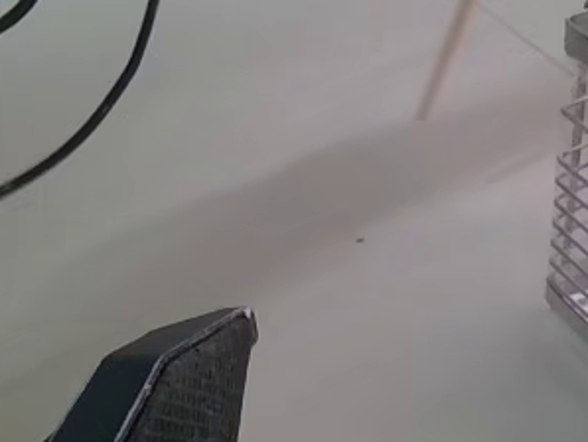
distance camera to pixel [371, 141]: 46cm.
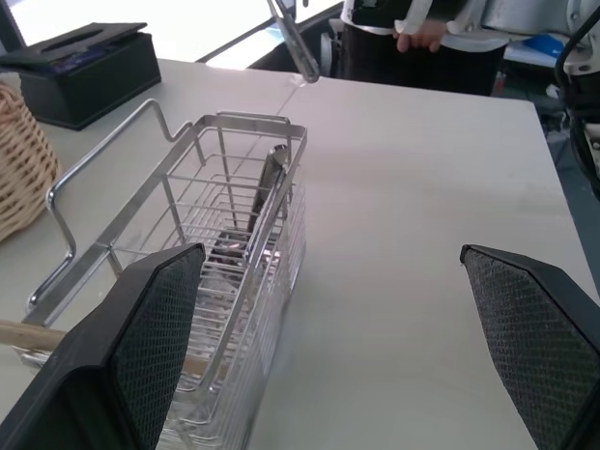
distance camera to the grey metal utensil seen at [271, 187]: 24cm.
